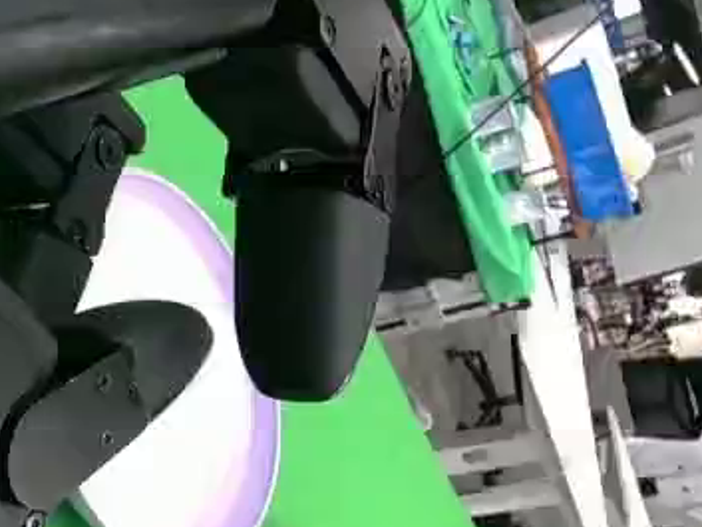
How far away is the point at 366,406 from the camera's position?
63.6 centimetres

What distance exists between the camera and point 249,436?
0.442 metres

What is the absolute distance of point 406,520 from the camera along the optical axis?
0.643 metres

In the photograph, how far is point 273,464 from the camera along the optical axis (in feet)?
1.406

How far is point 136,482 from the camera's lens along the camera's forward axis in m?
0.342

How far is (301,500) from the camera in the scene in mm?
488

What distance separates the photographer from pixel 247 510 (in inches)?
15.78

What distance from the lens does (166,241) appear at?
1.362ft
